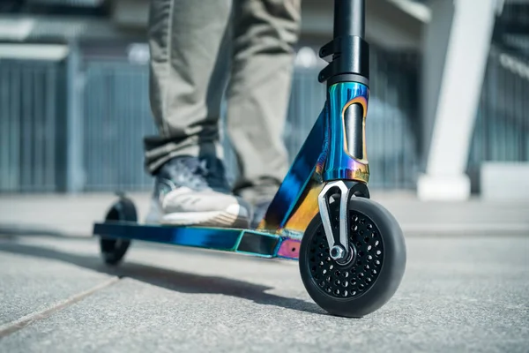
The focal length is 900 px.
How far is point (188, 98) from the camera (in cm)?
108.6
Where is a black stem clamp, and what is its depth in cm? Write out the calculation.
Position in the image: (346, 60)
Opposite edges: (318, 77), (368, 47)
Size in the image = sqrt((368 - 318)**2 + (77 - 47)**2) = 58 px
Real size ~ 5.8 cm
Depth = focal length * real size / size in the image = 900 * 5.8 / 58 = 90.0 cm
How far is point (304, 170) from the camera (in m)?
0.94
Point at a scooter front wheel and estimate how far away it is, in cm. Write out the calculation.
Position in the image: (361, 265)
Opposite edges: (326, 310), (383, 207)
Size in the image = sqrt((383 - 326)**2 + (310 - 207)**2) = 118 px
Real size ~ 11.0 cm
Depth = focal length * real size / size in the image = 900 * 11.0 / 118 = 83.9 cm
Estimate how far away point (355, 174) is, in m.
0.87
